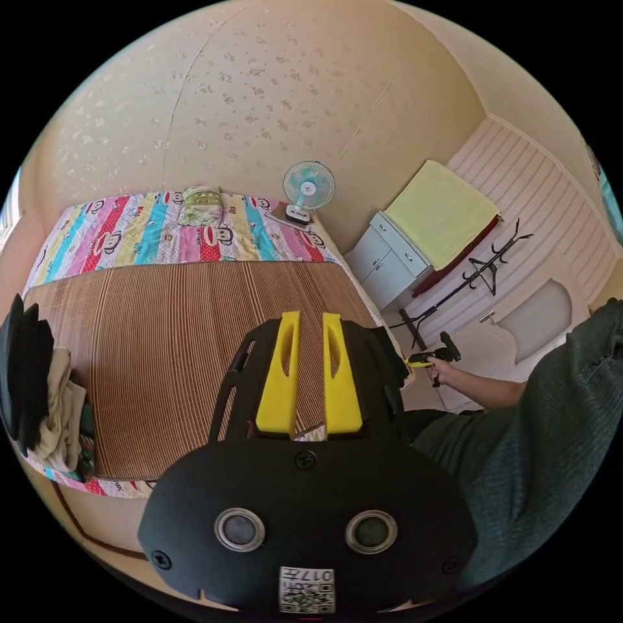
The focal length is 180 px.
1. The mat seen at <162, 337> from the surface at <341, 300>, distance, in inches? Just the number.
31.2
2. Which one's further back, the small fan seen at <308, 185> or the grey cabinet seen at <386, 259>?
grey cabinet
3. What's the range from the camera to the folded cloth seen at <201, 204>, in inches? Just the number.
32.1
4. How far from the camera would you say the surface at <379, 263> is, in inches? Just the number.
72.2
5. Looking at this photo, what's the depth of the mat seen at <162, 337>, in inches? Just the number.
18.4
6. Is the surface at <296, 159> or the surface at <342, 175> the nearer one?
surface at <296, 159>
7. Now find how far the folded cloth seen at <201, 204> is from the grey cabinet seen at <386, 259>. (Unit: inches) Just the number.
66.3
